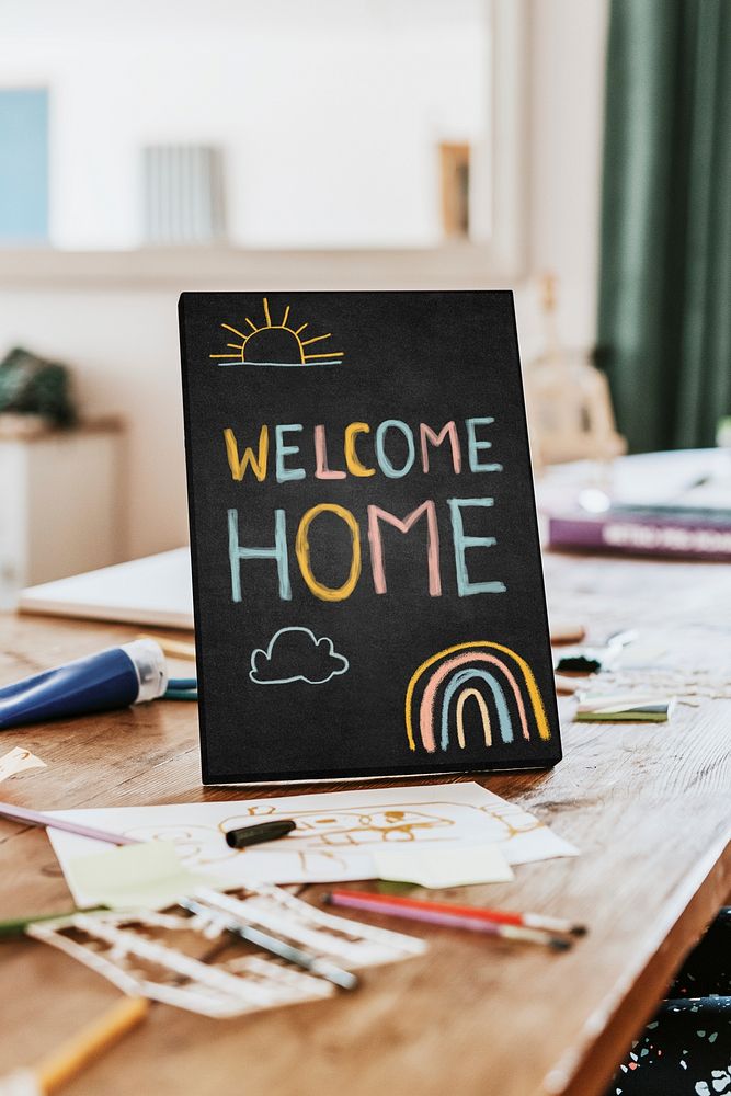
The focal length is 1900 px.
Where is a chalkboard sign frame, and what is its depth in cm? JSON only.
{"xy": [293, 632], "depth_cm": 120.5}
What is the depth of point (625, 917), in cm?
98.6
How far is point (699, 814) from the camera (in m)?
1.131
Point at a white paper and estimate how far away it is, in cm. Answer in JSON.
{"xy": [324, 831], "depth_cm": 109.7}
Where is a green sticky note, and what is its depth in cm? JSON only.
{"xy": [133, 877], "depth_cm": 102.0}
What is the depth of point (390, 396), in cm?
124.7
